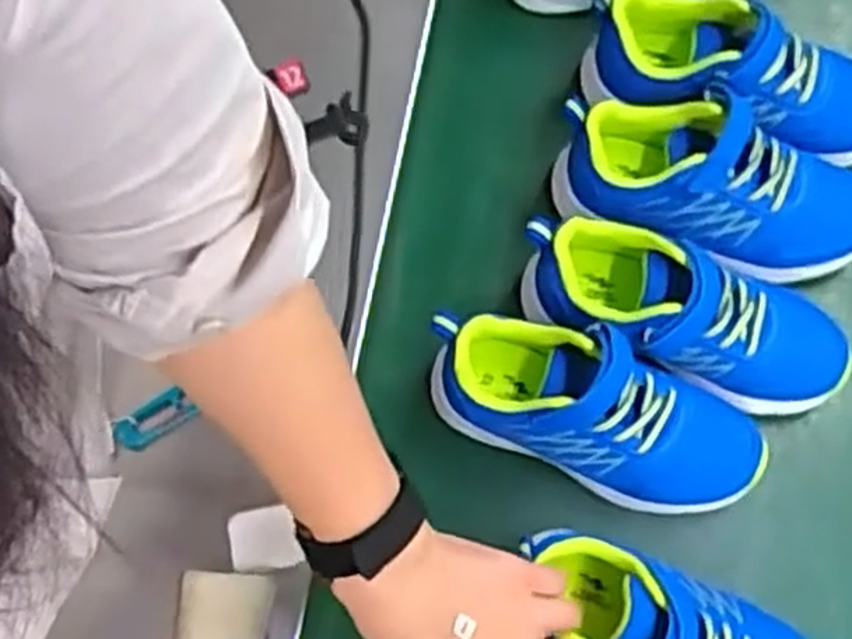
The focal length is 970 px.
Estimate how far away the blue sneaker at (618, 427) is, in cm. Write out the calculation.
Edges: (432, 328), (760, 478)
True size parallel to the image plane: about 21.5 cm
Apparent size = sqrt((760 - 432)^2 + (478 - 328)^2) = 361 px
Depth = focal length * true size / apparent size = 970 * 21.5 / 361 = 57.8 cm
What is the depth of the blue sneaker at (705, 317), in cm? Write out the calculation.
Edges: (526, 232), (849, 372)
True size parallel to the image plane: about 21.8 cm
Apparent size = sqrt((849 - 526)^2 + (372 - 232)^2) = 352 px
Depth = focal length * true size / apparent size = 970 * 21.8 / 352 = 60.1 cm
